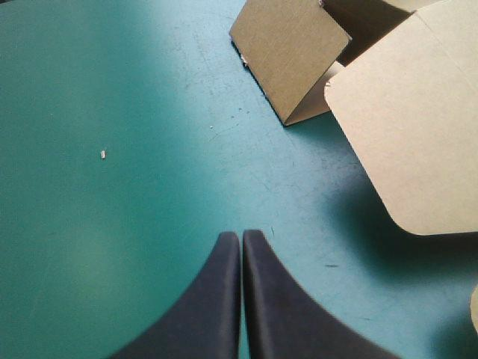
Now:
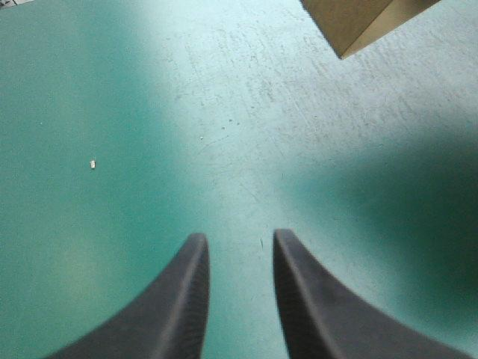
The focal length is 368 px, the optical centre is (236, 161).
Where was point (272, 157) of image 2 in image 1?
[283, 145]
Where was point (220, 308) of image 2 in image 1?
hidden
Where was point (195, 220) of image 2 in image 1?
[205, 209]
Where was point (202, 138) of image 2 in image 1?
[211, 127]
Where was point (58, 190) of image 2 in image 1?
[69, 180]
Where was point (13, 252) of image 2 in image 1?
[26, 241]
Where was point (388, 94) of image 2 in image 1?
hidden
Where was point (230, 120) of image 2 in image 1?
[239, 109]
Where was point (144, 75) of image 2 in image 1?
[153, 64]
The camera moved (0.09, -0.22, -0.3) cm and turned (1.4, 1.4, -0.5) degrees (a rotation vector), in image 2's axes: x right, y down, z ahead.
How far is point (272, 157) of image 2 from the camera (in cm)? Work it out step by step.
Same point in image 1: (283, 145)
Lens distortion: small
Corrected for the turn = (283, 145) rotated by (-1.4, -1.4, 0.5) degrees = (274, 154)
Parallax in y = 154 - 157 = -3 px, too small to triangulate
Estimated depth ≈ 35.6 cm
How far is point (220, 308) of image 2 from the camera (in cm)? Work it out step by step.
Same point in image 1: hidden, so can't triangulate
Estimated depth ≈ 27.2 cm
